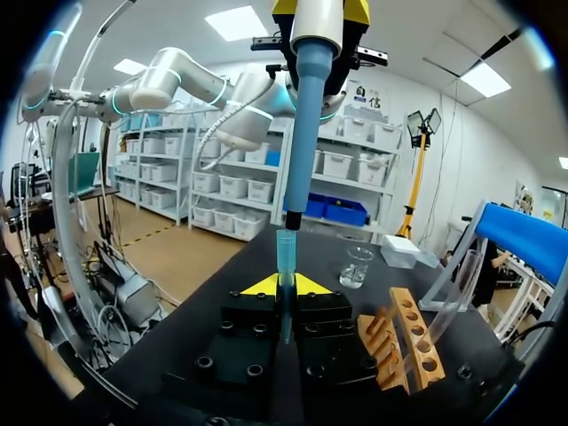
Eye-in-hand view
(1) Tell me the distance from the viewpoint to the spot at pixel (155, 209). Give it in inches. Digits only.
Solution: 94.1
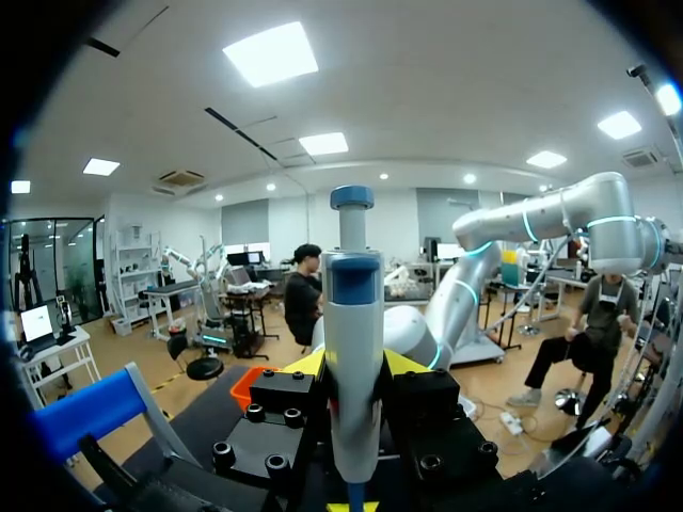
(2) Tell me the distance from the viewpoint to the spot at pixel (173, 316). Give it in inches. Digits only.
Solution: 135.9
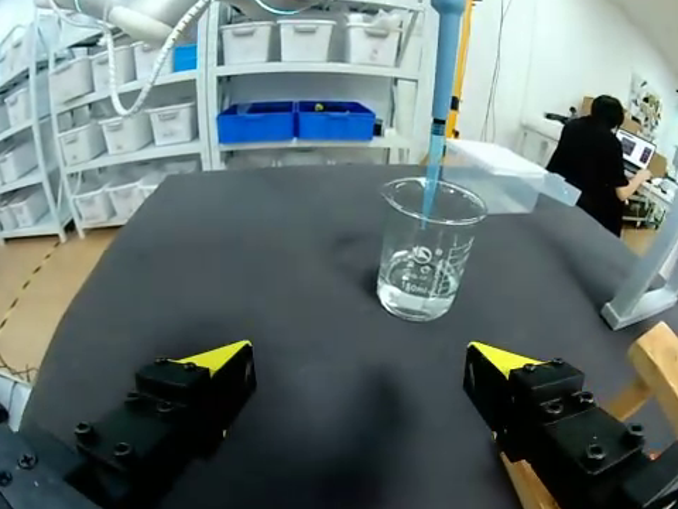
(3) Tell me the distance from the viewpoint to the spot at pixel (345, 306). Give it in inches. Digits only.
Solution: 8.3
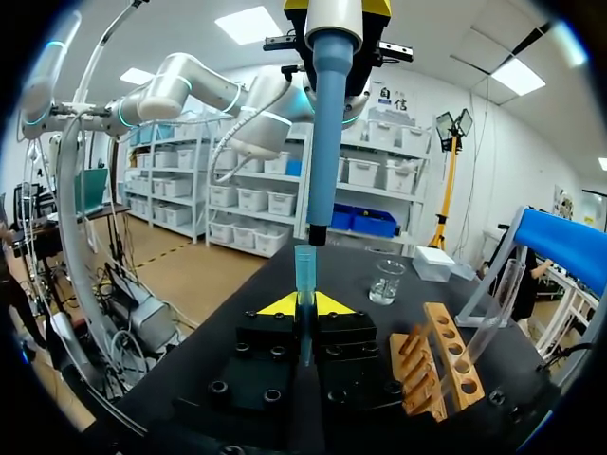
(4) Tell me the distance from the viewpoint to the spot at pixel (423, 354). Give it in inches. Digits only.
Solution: 8.6
